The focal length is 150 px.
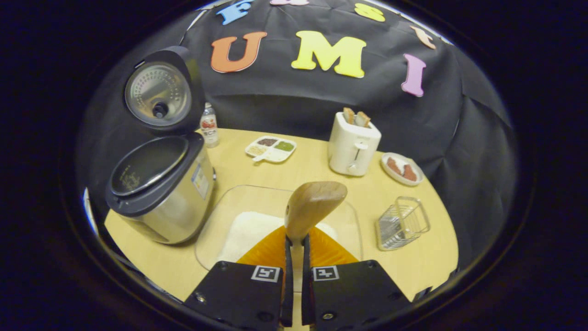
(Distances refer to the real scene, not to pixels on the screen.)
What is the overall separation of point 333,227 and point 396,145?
76.2 centimetres

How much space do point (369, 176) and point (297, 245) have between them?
1.420ft

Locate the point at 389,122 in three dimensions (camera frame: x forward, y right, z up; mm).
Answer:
(670, 522, 286)

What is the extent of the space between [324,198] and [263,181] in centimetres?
33.6

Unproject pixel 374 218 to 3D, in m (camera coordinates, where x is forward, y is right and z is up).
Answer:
(0.320, 0.200, -0.143)

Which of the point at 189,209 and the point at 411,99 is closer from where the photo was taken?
the point at 189,209

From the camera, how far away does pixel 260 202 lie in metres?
0.338

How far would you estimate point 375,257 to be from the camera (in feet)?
0.740

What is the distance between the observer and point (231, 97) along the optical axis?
2.043ft

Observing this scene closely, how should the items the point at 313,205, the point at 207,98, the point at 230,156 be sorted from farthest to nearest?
the point at 207,98, the point at 230,156, the point at 313,205

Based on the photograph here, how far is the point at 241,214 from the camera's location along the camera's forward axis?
0.296 meters

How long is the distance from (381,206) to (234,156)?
1.628ft

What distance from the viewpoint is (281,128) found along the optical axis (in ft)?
2.415

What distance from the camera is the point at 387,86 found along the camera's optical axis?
54.8cm

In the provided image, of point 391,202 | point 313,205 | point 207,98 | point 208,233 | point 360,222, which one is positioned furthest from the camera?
point 207,98

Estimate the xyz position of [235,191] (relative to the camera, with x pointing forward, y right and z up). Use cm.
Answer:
(35.4, -15.2, -6.7)

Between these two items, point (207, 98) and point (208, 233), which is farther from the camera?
point (207, 98)

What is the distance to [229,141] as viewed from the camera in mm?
568

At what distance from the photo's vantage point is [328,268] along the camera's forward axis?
0.203ft

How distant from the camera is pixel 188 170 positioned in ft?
0.603

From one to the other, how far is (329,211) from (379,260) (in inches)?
11.07

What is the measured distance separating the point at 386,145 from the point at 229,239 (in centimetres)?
89.9

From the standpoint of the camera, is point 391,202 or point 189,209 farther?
point 391,202
